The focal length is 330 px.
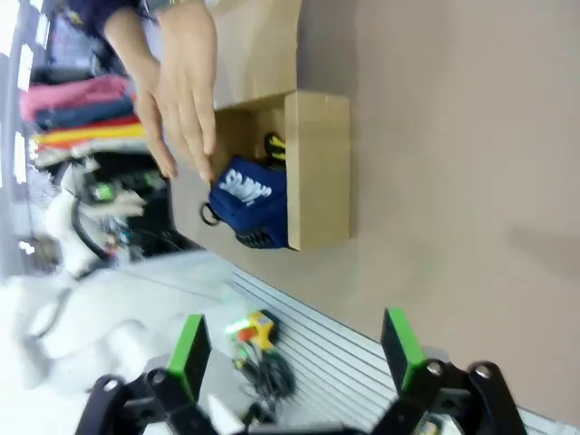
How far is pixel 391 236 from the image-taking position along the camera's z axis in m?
0.36

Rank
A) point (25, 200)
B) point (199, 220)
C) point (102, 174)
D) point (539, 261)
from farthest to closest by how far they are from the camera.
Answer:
1. point (25, 200)
2. point (199, 220)
3. point (102, 174)
4. point (539, 261)

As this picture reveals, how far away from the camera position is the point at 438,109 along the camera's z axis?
0.956 feet

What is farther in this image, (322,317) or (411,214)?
(322,317)

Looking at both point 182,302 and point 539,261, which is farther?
point 182,302

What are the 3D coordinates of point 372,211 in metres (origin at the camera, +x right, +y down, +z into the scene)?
(0.096, -0.014, 0.383)

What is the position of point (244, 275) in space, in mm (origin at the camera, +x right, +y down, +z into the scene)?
(-140, 153, 966)

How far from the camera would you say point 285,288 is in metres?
0.55

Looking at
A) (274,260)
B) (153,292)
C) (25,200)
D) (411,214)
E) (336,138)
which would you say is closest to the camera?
(411,214)

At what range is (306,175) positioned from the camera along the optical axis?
35.7 cm

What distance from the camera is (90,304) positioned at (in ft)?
4.98

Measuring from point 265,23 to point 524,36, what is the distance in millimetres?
304

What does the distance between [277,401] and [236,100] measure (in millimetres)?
843

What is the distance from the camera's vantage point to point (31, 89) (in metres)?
1.41

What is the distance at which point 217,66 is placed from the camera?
0.47m

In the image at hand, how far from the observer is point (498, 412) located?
78 millimetres

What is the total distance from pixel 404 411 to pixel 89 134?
6.469 ft

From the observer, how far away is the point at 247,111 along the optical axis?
0.55 m

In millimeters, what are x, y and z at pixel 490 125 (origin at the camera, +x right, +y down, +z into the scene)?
(182, -89, 252)

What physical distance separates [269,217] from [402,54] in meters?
0.23

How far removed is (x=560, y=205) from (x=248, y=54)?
401 millimetres

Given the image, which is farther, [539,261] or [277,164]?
[277,164]

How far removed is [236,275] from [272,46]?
30.23 inches
